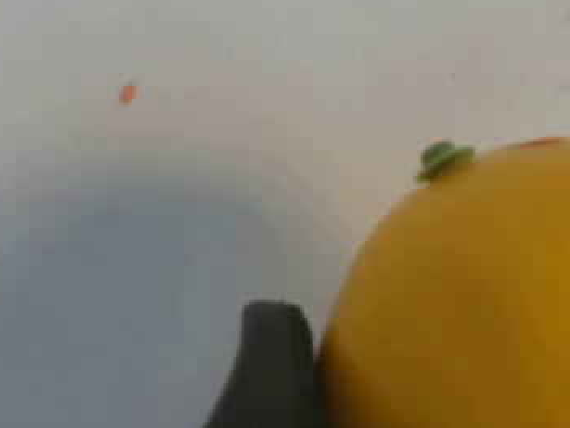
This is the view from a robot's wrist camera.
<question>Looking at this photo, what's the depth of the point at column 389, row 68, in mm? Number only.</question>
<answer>167</answer>
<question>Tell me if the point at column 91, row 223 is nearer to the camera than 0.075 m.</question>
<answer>Nope</answer>
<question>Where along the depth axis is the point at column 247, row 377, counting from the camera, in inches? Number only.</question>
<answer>3.8</answer>
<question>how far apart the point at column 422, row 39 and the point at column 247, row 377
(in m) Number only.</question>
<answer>0.089</answer>
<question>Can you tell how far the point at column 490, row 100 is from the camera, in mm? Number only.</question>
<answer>169</answer>
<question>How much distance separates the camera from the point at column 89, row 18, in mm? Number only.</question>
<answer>159</answer>
